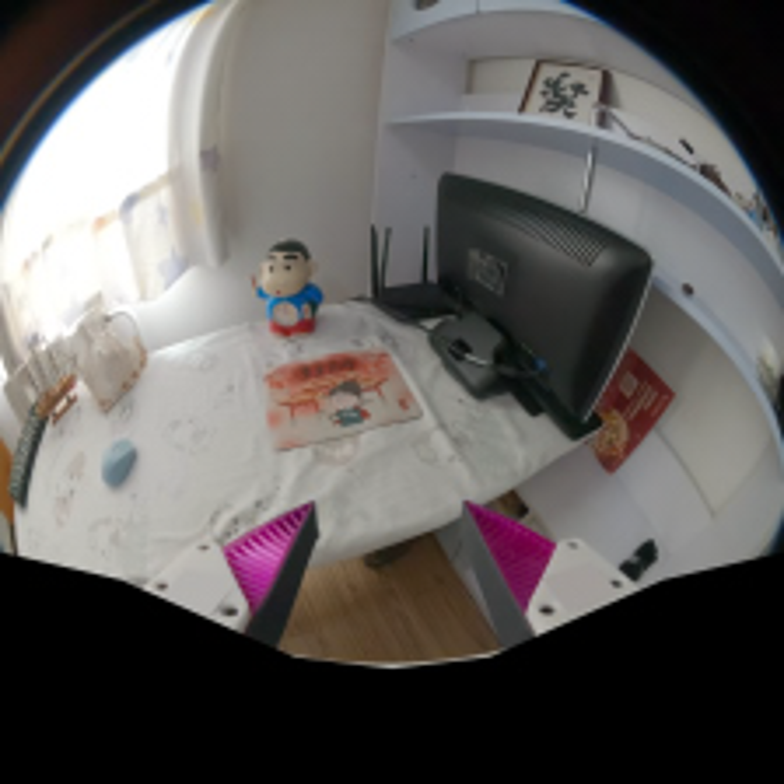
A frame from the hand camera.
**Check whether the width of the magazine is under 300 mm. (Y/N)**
Y

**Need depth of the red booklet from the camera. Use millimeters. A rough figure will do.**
about 534 mm

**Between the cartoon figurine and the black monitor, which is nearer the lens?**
the black monitor

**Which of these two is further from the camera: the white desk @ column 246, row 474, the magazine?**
the magazine

